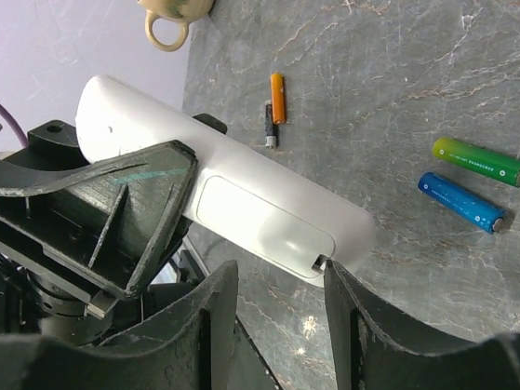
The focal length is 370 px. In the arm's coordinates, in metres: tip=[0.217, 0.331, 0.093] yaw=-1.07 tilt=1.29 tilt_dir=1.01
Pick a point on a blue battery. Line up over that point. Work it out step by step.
Blue battery: at (455, 197)
Spot straight below the gripper: (304, 268)
Offset right in the picture ≈ 0.032 m
Offset up in the picture ≈ 0.030 m
Picture right, in the arm's axes = (cos(yaw), sin(yaw)) = (cos(-1.07), sin(-1.07)) = (0.480, -0.877)
Picture up, in the arm's axes = (-sin(yaw), cos(yaw)) = (0.877, 0.480)
Move = offset right × picture right + offset up × picture up = 0.032 × (0.480, -0.877) + 0.030 × (0.877, 0.480) = (0.042, -0.014) m
Goal = tip + move = (0.217, 0.331) + (0.042, -0.014) = (0.259, 0.317) m
Distance to move = √(0.042² + (-0.014)²) = 0.044 m
Lined up before moving (within 0.02 m)? 0.044 ≥ 0.02, so no
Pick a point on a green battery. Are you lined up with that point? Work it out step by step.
Green battery: at (502, 168)
Spot straight below the gripper: (304, 268)
Offset right in the picture ≈ 0.054 m
Offset up in the picture ≈ 0.039 m
Picture right, in the arm's axes = (cos(yaw), sin(yaw)) = (cos(-1.07), sin(-1.07)) = (0.480, -0.877)
Picture up, in the arm's axes = (-sin(yaw), cos(yaw)) = (0.877, 0.480)
Move = offset right × picture right + offset up × picture up = 0.054 × (0.480, -0.877) + 0.039 × (0.877, 0.480) = (0.060, -0.029) m
Goal = tip + move = (0.217, 0.331) + (0.060, -0.029) = (0.277, 0.302) m
Distance to move = √(0.060² + (-0.029)²) = 0.067 m
Lined up (within 0.02 m)? 0.067 ≥ 0.02, so no
